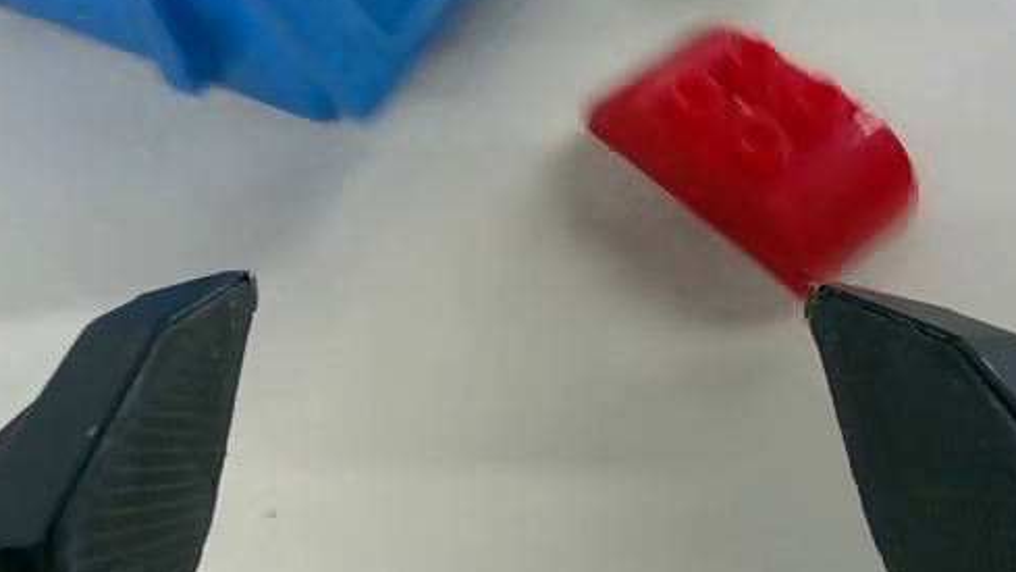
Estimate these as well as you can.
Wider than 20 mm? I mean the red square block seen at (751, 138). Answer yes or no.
Yes
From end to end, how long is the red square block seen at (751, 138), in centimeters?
About 5.7 cm.
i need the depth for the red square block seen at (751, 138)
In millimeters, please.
The red square block seen at (751, 138) sits about 158 mm away.
